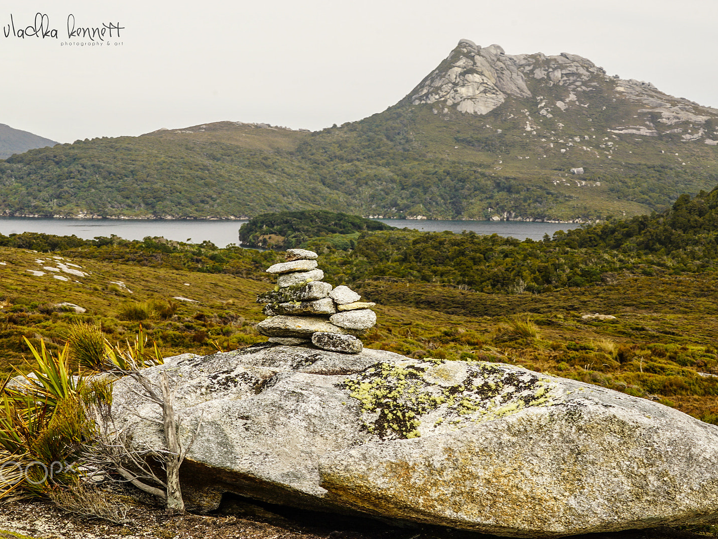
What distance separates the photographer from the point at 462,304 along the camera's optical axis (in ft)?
164

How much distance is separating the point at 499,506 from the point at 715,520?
285 cm

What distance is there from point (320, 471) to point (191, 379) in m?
3.53

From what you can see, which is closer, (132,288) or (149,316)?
(149,316)

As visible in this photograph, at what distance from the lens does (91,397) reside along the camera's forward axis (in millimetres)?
6237

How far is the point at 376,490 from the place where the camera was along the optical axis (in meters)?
5.35

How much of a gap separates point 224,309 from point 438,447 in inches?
1170

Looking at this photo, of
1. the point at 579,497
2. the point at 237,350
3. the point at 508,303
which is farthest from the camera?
the point at 508,303

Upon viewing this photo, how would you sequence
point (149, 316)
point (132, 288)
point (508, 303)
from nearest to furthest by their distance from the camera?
point (149, 316)
point (132, 288)
point (508, 303)

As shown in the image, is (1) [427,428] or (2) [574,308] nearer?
(1) [427,428]

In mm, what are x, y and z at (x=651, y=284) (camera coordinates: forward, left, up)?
(51526, -35550, -1812)

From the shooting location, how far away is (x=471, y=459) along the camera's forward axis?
5440 mm

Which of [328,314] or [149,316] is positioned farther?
[149,316]

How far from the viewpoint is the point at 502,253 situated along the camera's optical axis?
75.5 m

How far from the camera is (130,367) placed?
652 cm

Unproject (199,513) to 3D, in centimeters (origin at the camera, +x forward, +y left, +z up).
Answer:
(604, 231, -353)

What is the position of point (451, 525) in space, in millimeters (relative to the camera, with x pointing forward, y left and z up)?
(5385, -1179, -3280)

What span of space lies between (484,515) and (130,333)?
17.5 m

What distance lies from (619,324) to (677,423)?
33.0 metres

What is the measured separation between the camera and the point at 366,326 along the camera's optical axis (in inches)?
405

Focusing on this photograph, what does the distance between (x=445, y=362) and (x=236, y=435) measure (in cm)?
384

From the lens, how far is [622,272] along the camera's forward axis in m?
60.0

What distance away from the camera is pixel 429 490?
17.5 feet
